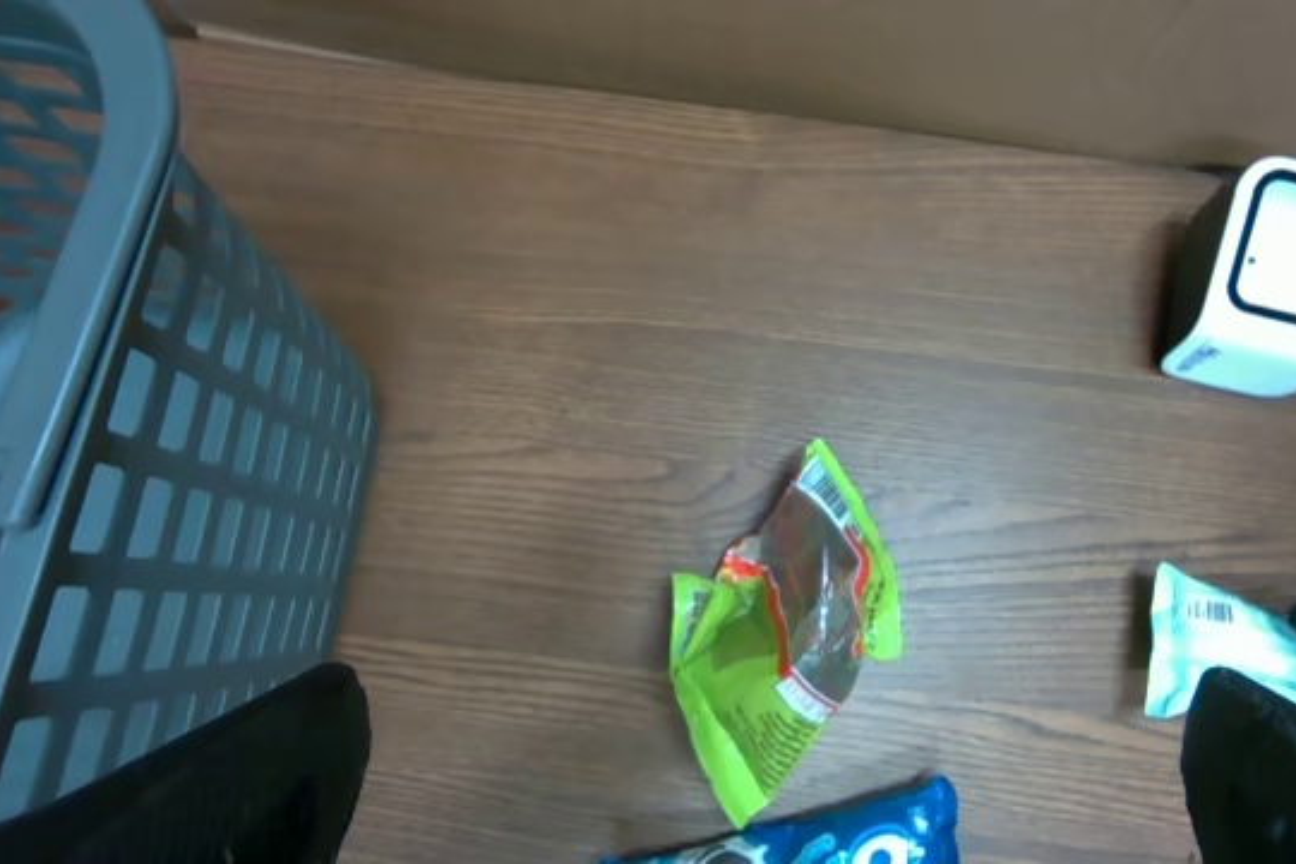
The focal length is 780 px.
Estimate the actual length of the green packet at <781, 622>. 14.5 centimeters
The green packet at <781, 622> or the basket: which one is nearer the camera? The basket
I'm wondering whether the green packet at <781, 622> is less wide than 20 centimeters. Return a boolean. True
